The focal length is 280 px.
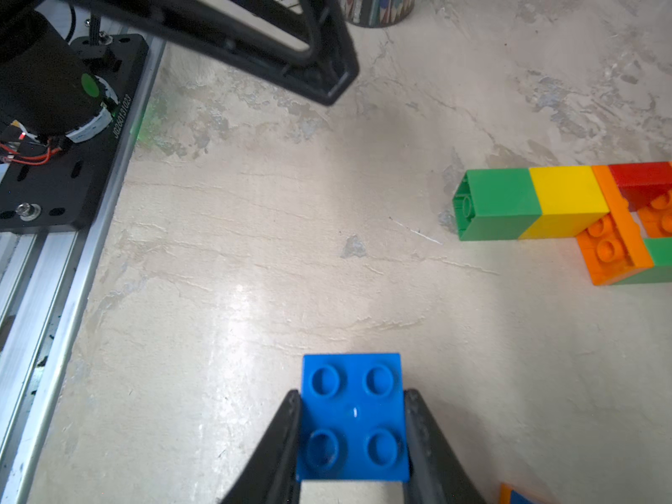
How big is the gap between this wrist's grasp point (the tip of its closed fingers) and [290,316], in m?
0.09

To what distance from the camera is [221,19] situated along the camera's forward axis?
6.8cm

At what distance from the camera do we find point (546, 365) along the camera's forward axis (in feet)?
0.51

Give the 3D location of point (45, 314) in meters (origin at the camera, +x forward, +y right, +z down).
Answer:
(0.195, -0.187, 0.038)

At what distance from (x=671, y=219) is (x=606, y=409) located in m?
0.12

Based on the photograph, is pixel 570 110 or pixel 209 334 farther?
pixel 570 110

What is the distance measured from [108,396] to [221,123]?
198mm

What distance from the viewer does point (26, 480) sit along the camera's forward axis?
16.1 cm

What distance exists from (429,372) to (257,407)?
3.88 inches

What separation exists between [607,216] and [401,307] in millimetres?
131

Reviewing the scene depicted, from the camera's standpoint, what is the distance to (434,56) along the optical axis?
0.26m

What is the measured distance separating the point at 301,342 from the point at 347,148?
14.3cm

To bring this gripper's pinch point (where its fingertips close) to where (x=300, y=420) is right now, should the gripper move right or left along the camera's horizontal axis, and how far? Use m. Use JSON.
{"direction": "left", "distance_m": 0.017}

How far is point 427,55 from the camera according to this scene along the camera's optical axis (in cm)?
26.3

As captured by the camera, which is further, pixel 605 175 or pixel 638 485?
pixel 605 175

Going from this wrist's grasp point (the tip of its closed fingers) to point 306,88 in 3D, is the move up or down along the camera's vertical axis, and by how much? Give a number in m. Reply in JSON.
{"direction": "up", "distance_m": 0.095}

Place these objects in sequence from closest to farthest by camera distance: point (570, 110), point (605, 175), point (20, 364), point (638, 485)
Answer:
point (638, 485), point (605, 175), point (20, 364), point (570, 110)

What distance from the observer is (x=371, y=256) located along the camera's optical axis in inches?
7.50

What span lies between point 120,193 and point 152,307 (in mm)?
97

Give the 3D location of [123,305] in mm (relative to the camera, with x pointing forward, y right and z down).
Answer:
(192, -137, 32)

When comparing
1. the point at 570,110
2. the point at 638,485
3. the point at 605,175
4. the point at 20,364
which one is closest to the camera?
the point at 638,485

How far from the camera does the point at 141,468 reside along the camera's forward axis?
0.513 ft

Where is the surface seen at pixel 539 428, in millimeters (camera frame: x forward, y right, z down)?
(146, 109, 88)

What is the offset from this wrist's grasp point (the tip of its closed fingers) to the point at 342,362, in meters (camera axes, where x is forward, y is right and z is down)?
(0.003, -0.004, -0.015)

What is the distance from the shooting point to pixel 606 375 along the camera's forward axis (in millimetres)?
152

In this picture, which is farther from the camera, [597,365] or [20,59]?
[20,59]

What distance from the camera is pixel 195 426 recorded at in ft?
0.53
